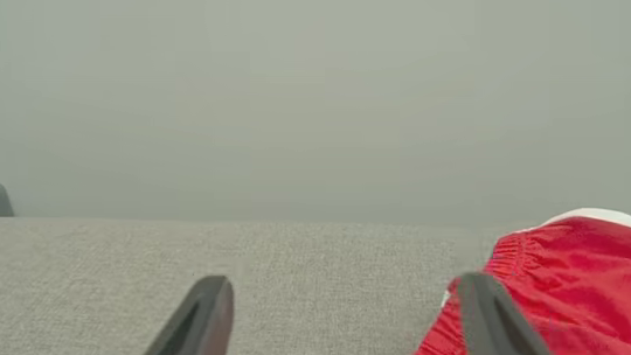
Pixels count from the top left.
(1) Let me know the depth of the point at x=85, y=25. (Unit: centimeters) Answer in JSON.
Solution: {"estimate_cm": 61}
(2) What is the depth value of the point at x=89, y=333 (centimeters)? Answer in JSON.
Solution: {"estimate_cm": 28}
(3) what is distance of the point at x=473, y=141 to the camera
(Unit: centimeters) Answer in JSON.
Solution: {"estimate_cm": 63}
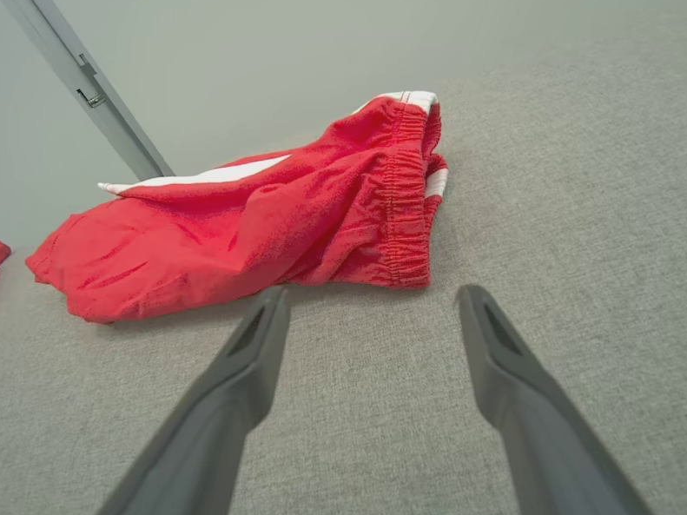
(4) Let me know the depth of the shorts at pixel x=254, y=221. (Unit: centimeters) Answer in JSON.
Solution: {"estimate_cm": 20}
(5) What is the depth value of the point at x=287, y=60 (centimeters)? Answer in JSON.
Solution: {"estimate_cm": 67}
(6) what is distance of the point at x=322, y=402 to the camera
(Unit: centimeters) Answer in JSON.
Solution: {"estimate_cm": 19}
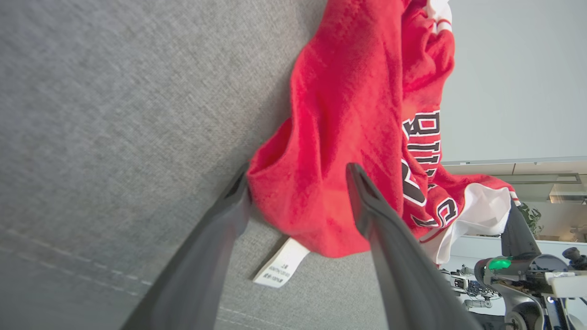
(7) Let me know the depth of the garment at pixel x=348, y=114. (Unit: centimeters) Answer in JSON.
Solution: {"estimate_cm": 11}
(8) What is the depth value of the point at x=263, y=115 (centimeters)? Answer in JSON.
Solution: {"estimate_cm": 10}
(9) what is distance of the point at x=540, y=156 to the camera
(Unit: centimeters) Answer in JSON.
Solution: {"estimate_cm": 74}
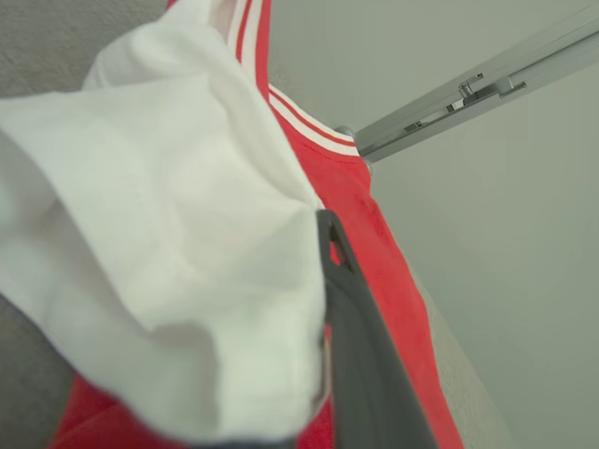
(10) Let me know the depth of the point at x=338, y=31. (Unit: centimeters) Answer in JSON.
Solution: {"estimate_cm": 46}
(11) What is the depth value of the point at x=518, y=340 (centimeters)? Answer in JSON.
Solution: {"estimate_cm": 63}
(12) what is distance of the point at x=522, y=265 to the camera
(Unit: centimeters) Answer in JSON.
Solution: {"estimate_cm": 55}
